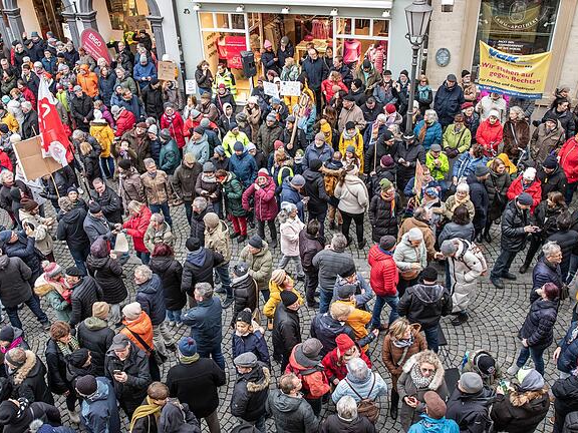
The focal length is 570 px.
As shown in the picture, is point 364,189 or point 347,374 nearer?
point 347,374

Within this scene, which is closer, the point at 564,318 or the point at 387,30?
the point at 564,318

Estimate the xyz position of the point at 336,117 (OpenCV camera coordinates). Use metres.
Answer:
(1.09, -2.26, 13.11)

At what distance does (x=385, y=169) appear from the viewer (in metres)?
10.3

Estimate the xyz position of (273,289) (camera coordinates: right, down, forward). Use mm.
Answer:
(-206, 954, 7490)

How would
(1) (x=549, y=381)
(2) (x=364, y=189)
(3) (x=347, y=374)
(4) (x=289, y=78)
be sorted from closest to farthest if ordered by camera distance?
1. (3) (x=347, y=374)
2. (1) (x=549, y=381)
3. (2) (x=364, y=189)
4. (4) (x=289, y=78)

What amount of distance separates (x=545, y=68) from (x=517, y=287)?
611 centimetres

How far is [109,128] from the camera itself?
12.5m

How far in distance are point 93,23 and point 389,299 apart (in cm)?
1542

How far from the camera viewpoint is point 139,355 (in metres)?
6.64

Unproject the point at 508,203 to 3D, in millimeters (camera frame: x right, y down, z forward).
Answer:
(3531, -202, 9348)

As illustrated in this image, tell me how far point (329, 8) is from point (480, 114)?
224 inches

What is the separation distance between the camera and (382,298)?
8274 mm

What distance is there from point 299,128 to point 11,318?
6.70 meters

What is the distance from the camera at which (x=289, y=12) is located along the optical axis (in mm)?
16262

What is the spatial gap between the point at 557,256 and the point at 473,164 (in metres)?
2.85

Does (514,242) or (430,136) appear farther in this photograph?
(430,136)

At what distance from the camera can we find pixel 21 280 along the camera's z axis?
8.52 metres

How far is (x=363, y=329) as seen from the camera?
713 centimetres

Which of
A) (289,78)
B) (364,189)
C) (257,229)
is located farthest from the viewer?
(289,78)

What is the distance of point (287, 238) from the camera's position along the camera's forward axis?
9.10m

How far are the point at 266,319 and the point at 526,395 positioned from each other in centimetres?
428

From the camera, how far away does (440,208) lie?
362 inches
